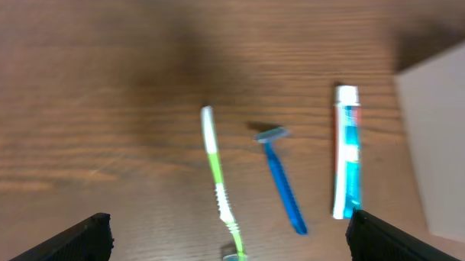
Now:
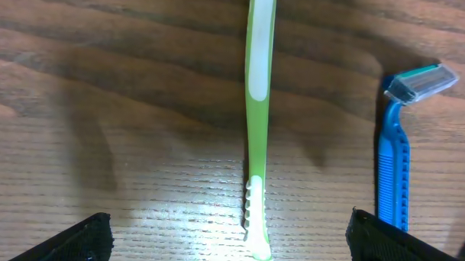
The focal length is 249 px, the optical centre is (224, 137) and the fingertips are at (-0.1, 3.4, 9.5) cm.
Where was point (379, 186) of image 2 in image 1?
[275, 182]
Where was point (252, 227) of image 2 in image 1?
[221, 208]
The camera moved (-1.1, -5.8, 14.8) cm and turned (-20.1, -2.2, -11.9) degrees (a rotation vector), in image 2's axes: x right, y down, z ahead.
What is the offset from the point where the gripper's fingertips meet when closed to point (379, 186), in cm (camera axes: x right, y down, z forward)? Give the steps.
Same point in image 1: (275, 182)
Lens distortion: small
Corrected for the turn = (275, 182) rotated by (20.1, 2.2, 11.9) degrees = (283, 105)
Disparity in x = 283 - 379 = -96 px
Pixels from centre = 283 - 224 = 59 px
Depth = (focal length × move right - pixels from centre × move ahead) / disparity = (249 × (-1.1) - 59 × 14.8) / (-96) = (-273.9 - 873.2) / (-96) = -1147.1 / (-96) = 11.9 cm
Right of the camera = (x - centre x) × depth / focal length = (379 - 224) × 11.9 / 249 = 7.4 cm
Down from the camera = (y - centre y) × depth / focal length = (186 - 137) × 11.9 / 249 = 2.3 cm
Offset = (right, down, depth) - fingertips = (7.4, 2.3, 11.9) - (-0.1, 3.4, 9.5) = (7.5, -1.1, 2.4) cm
Between the fingers? no
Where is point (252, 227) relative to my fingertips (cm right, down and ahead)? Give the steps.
Same point in image 1: (221, 208)
Lens distortion: small
Corrected for the turn = (221, 208) rotated by (20.1, 2.2, 11.9) degrees = (225, 118)
Disparity in y = 118 - 227 = -109 px
Pixels from centre = 118 - 137 = -19 px
Depth = (focal length × move down - pixels from centre × move ahead) / disparity = (249 × (-5.8) - (-19) × 14.8) / (-109) = (-1444.2 - (-281.2)) / (-109) = -1163 / (-109) = 10.7 cm
Right of the camera = (x - centre x) × depth / focal length = (252 - 224) × 10.7 / 249 = 1.2 cm
Down from the camera = (y - centre y) × depth / focal length = (227 - 137) × 10.7 / 249 = 3.9 cm
Offset = (right, down, depth) - fingertips = (1.2, 3.9, 10.7) - (-0.1, 3.4, 9.5) = (1.3, 0.5, 1.2) cm
Between the fingers? maybe
